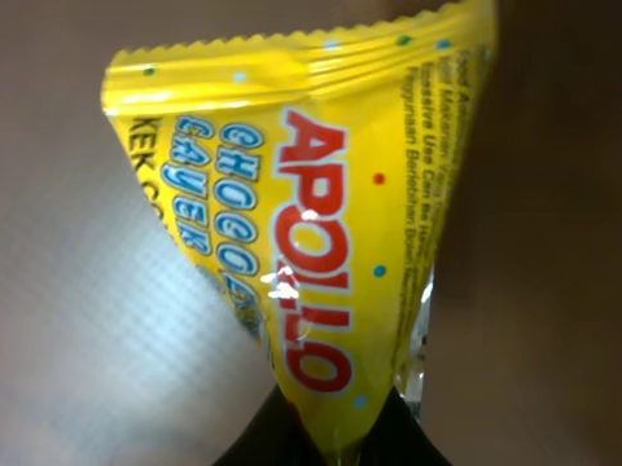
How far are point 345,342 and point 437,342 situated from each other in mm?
123

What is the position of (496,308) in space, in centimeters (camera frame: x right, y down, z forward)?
(7.9, 3.2, 17.4)

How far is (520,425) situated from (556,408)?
18 mm

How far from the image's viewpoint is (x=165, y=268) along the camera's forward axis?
0.587 ft

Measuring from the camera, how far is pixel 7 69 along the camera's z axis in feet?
0.540

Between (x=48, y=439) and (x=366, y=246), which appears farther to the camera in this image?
(x=48, y=439)

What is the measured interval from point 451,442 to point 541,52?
169 mm

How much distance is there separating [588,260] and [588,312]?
0.076 ft

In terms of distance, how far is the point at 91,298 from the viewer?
0.184 meters

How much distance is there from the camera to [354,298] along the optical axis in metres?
0.071

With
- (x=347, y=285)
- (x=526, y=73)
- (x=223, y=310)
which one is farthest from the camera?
(x=223, y=310)

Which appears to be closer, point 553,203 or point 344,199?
point 344,199

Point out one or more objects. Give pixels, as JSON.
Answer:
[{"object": "yellow Apollo snack packet", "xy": [302, 221]}]

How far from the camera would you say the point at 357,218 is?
0.075m

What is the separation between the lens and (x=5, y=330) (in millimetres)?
190

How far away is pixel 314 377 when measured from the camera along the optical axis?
0.227 feet

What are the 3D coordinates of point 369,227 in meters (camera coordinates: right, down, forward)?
(0.011, -0.001, 0.075)

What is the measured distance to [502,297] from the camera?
17.3 centimetres
